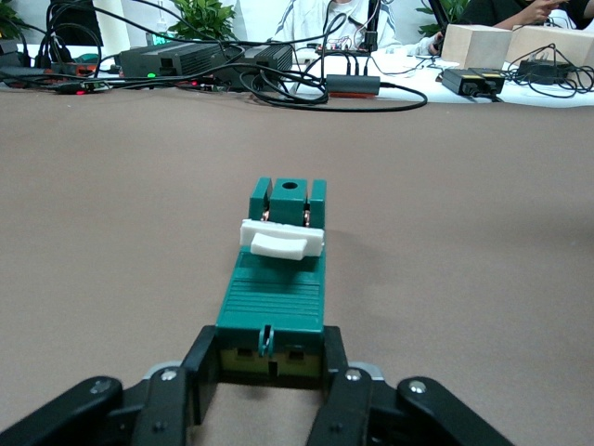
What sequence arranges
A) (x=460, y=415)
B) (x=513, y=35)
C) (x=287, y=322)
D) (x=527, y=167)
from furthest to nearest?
1. (x=513, y=35)
2. (x=527, y=167)
3. (x=287, y=322)
4. (x=460, y=415)

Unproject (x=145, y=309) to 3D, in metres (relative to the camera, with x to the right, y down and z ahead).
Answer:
(-0.081, 0.044, 0.189)

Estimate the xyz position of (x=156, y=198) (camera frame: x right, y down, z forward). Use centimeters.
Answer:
(-11.7, -2.3, 29.4)

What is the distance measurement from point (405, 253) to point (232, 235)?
117 millimetres

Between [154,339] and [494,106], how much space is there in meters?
0.601

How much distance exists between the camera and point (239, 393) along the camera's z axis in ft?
0.490

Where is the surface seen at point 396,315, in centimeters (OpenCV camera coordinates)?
(5.1, 4.6, 18.8)

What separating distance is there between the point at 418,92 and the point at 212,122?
361 millimetres

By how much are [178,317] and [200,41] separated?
2.637ft

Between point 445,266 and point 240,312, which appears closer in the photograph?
point 240,312

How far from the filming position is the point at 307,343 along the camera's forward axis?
0.142m

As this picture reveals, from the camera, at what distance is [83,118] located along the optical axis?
484mm

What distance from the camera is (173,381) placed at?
0.113 meters

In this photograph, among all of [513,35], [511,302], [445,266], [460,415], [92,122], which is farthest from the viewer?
[513,35]

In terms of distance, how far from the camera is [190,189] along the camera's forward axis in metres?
0.310

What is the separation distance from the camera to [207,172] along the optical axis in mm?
339

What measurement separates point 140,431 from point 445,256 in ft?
0.656

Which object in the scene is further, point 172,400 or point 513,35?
point 513,35

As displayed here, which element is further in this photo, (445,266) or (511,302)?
(445,266)

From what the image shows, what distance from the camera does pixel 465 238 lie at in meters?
0.250

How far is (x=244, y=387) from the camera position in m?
0.151

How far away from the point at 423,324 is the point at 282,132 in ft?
1.045

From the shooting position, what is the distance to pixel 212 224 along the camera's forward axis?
0.262 metres
